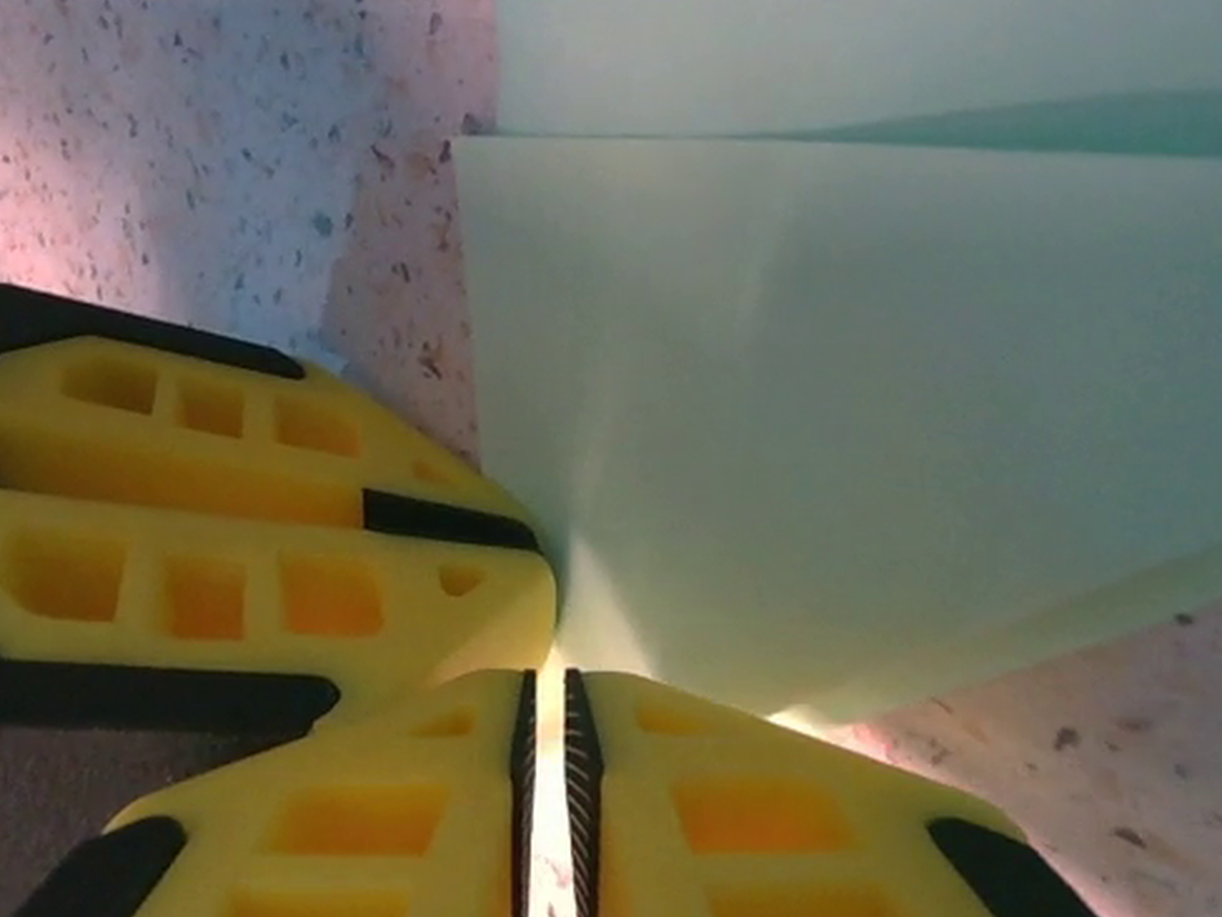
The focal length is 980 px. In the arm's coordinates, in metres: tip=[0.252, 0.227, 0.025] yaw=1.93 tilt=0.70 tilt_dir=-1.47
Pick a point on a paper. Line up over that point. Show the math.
Paper: pixel (840, 412)
Going straight down, the gripper lands at: (664, 624)
Offset right in the image: about 0.018 m
Offset up in the image: about 0.028 m
Image right, in the arm's axes = (cos(yaw), sin(yaw)) = (cos(1.93), sin(1.93)) = (-0.352, 0.936)
Image up, in the arm's axes = (-sin(yaw), cos(yaw)) = (-0.936, -0.352)
Move = offset right * image right + offset up * image up = 0.018 * (-0.352, 0.936) + 0.028 * (-0.936, -0.352) = (-0.033, 0.007) m
Goal = tip + move = (0.252, 0.227) + (-0.033, 0.007) = (0.219, 0.234) m
Length of the move = sqrt((-0.033)^2 + 0.007^2) = 0.034 m
Already lined up (within 0.02 m)? 0.034 >= 0.02, so no
